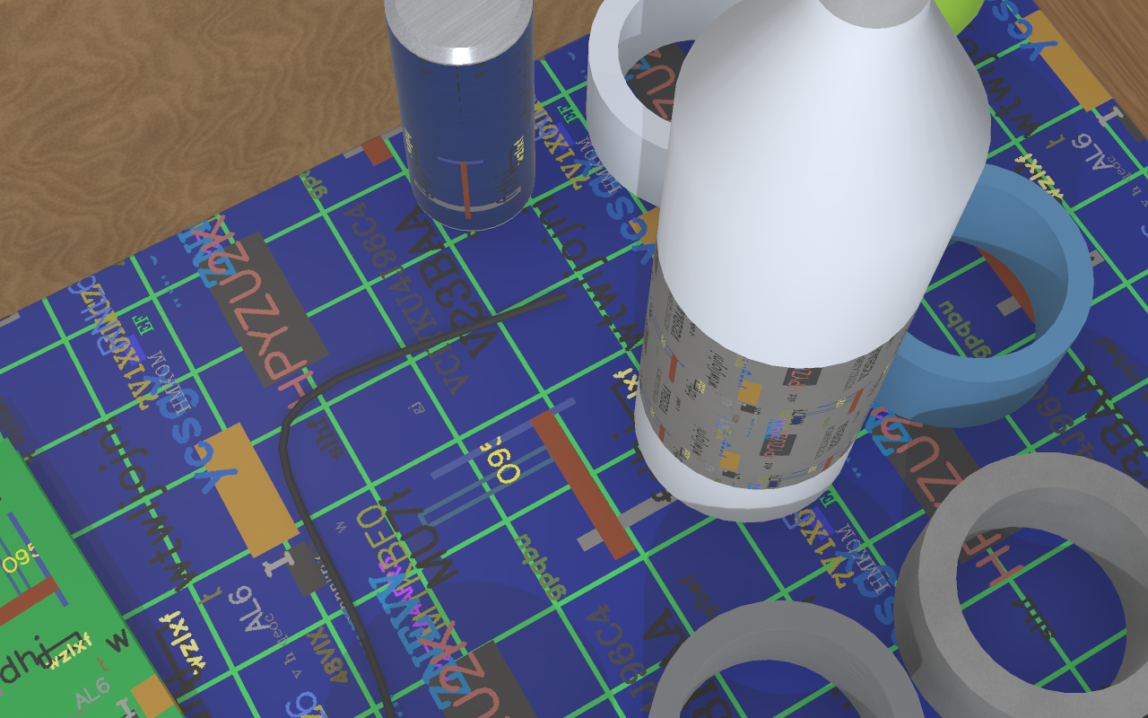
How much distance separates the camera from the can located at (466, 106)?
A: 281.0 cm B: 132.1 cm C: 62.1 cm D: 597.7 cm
C: 62.1 cm
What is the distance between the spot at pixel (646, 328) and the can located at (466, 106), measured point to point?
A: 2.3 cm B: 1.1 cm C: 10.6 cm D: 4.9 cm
C: 10.6 cm
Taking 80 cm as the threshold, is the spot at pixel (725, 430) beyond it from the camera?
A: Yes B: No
B: No
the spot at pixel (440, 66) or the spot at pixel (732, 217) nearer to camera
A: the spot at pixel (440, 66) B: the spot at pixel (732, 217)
B: the spot at pixel (732, 217)
